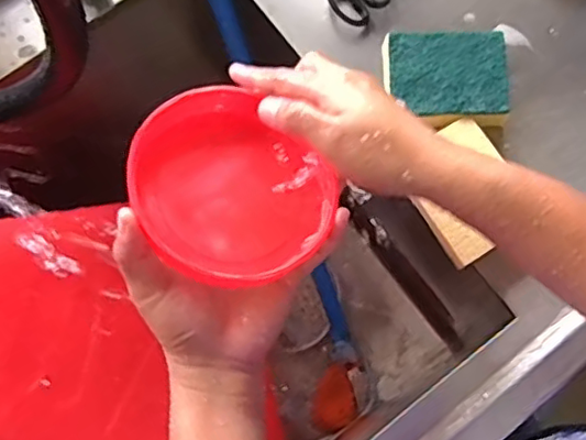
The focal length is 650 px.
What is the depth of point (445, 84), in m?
0.528
